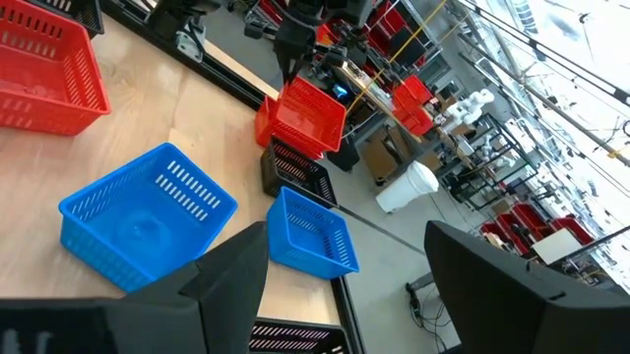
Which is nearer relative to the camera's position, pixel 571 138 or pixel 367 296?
pixel 367 296

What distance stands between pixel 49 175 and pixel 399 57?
406.4 centimetres

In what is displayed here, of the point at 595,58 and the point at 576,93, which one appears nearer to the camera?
the point at 595,58

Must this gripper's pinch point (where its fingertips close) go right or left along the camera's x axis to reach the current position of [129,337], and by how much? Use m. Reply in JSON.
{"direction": "left", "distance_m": 0.034}

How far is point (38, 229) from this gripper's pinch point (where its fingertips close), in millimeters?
299

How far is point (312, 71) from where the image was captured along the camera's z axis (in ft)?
14.39

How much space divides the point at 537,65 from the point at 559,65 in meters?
0.39

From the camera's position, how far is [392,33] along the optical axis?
12.777 ft

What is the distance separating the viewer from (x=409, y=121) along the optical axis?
299.8cm

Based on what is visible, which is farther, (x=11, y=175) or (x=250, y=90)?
(x=250, y=90)

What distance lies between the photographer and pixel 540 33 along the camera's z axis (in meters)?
4.13

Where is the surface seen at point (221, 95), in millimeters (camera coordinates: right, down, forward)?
(-197, -170, 653)

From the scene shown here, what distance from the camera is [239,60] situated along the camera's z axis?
301.1 centimetres

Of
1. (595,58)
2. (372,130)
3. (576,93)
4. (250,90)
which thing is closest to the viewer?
(250,90)

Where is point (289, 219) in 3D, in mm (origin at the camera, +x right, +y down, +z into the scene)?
(-48, 70, 541)

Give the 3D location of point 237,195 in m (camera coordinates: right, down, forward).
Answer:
(-0.125, 0.026, 0.496)

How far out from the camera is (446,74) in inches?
194.70

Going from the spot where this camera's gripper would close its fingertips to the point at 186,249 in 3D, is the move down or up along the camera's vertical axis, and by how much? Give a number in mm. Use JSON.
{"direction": "down", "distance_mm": 63}

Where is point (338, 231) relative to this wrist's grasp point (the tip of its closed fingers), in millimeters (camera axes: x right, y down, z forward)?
(25, 75, 456)

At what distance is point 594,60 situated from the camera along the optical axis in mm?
3632

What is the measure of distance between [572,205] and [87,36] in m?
5.05

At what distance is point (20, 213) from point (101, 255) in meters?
0.08

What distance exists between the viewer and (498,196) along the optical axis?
14.969ft

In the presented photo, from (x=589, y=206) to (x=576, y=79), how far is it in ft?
5.13

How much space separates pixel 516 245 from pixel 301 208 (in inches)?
105.62

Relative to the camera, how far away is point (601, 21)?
11.276 ft

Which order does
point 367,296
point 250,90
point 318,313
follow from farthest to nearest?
1. point 367,296
2. point 250,90
3. point 318,313
